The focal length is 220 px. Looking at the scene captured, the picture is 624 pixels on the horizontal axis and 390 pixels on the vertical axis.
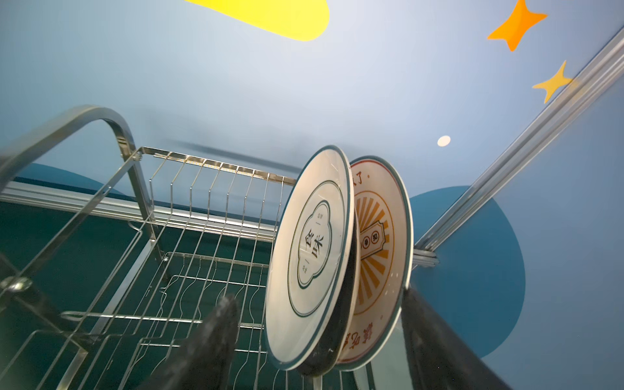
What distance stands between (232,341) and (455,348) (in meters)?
0.080

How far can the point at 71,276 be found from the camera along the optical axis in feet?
1.485

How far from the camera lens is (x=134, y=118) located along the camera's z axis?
0.415 metres

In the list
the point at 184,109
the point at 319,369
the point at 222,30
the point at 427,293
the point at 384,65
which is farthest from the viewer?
the point at 427,293

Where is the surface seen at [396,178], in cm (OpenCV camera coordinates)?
(7.6, -0.4, 19.8)

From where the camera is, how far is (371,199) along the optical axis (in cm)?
24.5

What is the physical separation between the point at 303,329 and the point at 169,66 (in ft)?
1.352

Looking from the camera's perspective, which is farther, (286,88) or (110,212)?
(110,212)

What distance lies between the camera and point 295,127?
438 mm

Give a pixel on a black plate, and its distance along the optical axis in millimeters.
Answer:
(341, 331), 162 millimeters

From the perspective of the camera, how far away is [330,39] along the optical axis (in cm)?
34.3

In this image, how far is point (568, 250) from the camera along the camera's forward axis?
38.7cm

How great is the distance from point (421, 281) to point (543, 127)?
48.2 centimetres

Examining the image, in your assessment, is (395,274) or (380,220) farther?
(380,220)

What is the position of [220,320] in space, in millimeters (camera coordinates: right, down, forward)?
(-34, 47, 80)

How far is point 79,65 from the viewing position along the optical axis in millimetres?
356

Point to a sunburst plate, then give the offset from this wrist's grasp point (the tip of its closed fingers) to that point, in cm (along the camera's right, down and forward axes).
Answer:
[378,257], offset (6.2, 1.6, 11.4)

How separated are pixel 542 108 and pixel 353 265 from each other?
537 mm

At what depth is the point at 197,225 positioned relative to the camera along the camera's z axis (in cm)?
52.7

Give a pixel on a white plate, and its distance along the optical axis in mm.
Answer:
(311, 249), 253 mm
